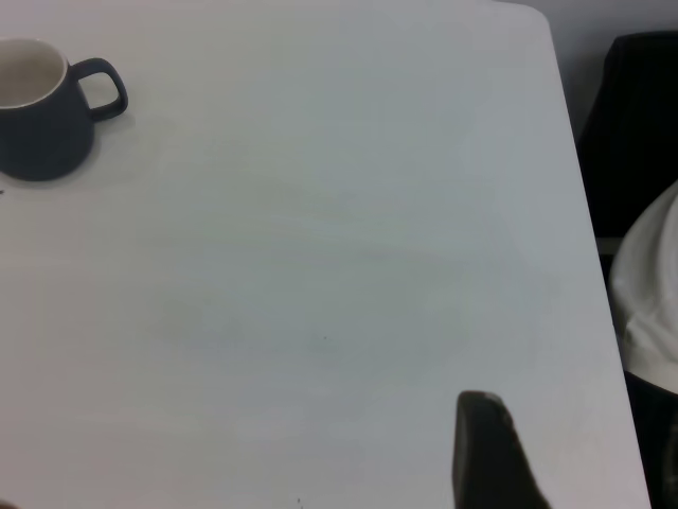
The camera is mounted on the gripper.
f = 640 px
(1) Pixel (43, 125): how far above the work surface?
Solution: 0.064 metres
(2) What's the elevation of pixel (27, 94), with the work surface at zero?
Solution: 0.029 metres
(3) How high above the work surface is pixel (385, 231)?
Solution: 0.000 metres
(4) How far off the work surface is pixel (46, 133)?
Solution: 0.055 metres
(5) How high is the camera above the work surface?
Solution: 0.461 metres
